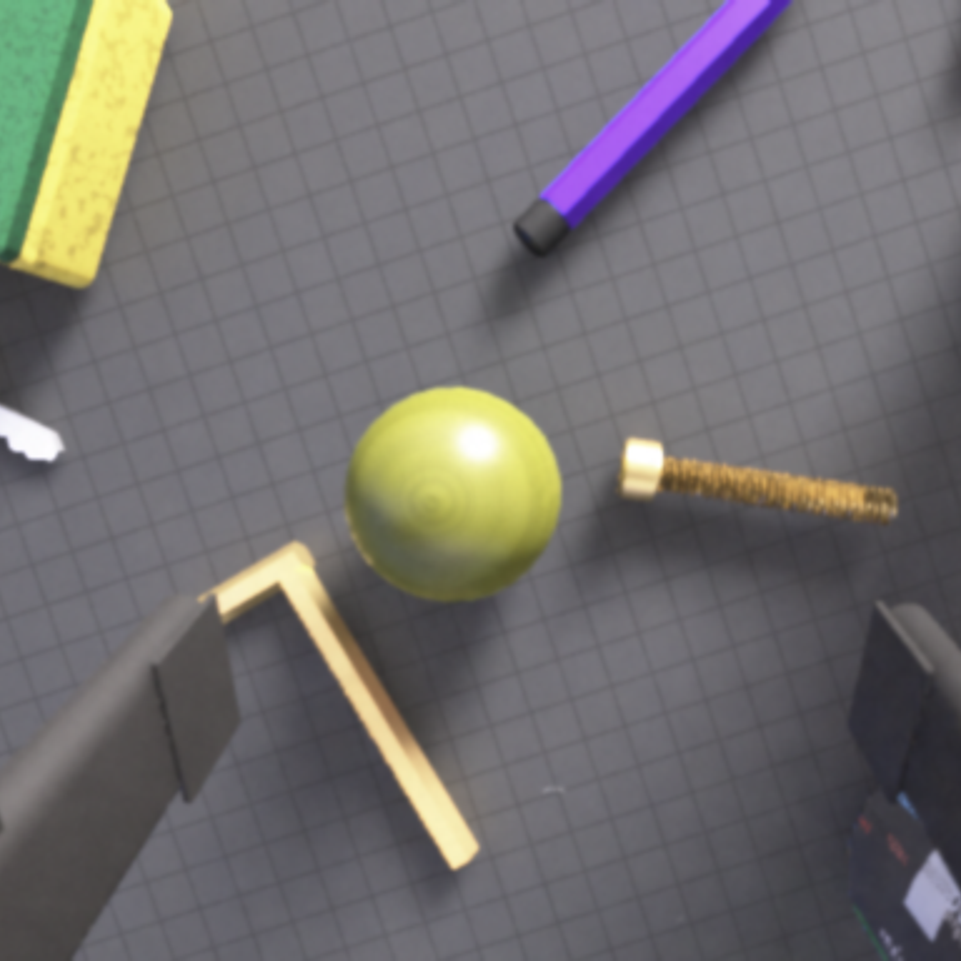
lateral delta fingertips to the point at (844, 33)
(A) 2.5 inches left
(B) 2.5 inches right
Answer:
B
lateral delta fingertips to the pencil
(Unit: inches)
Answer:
0.8 inches right.
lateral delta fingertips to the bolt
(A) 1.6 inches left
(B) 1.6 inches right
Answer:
B
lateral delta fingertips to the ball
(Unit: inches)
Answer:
0.6 inches left.
